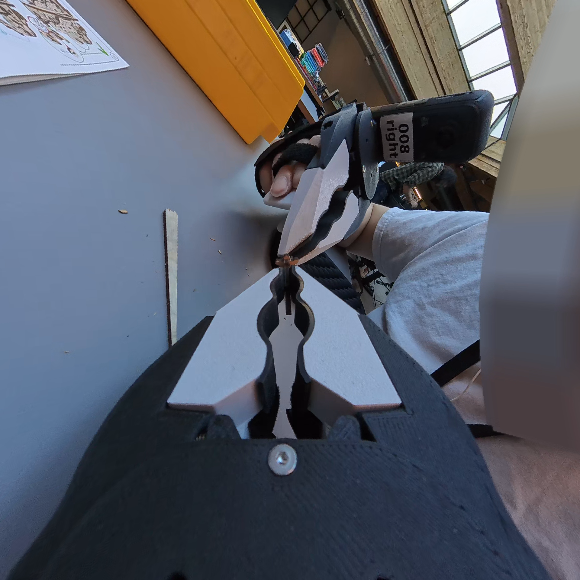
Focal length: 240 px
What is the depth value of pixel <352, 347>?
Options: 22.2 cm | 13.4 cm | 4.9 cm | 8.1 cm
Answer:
8.1 cm
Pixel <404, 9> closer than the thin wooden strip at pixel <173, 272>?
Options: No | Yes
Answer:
No
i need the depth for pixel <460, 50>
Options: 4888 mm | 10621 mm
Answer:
4888 mm
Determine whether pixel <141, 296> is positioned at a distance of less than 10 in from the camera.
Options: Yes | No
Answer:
Yes
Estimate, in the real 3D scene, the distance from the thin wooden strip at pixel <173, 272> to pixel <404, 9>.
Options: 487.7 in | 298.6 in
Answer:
298.6 in
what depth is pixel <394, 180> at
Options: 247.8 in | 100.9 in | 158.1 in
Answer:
100.9 in
